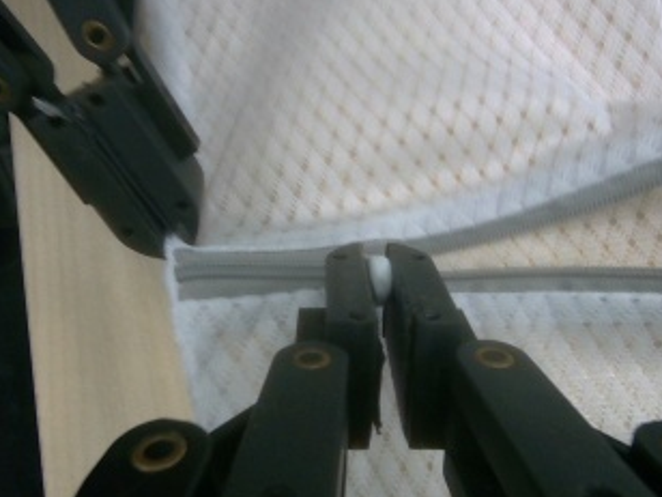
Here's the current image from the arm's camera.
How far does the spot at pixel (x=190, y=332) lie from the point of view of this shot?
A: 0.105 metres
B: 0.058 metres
A
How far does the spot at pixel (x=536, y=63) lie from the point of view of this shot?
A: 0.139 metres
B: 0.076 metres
A
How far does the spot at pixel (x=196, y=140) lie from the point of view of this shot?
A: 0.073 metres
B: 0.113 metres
B
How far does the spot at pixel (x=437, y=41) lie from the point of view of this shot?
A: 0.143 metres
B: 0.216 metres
A
